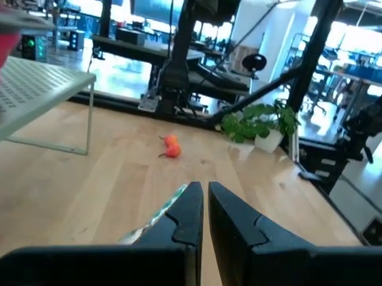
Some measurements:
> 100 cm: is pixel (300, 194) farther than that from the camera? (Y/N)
N.
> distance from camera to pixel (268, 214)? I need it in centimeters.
Roughly 44.6 cm.
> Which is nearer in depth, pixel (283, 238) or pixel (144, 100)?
Pixel (283, 238).
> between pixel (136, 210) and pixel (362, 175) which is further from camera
Pixel (362, 175).
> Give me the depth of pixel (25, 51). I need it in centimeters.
Roughly 409.3 cm.
